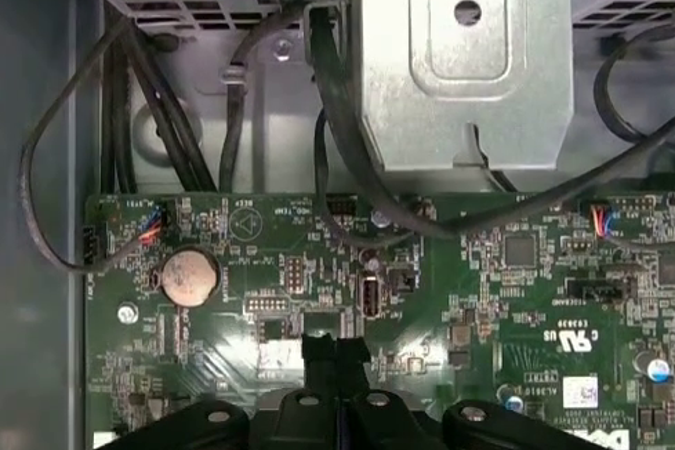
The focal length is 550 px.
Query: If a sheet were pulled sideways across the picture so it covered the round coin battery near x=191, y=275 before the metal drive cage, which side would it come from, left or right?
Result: Left.
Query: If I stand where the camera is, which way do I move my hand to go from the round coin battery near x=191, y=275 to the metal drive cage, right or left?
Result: Right.
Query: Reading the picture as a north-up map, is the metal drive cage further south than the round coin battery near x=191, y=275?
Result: No.
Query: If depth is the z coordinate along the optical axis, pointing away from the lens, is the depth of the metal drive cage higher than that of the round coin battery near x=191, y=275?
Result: No.
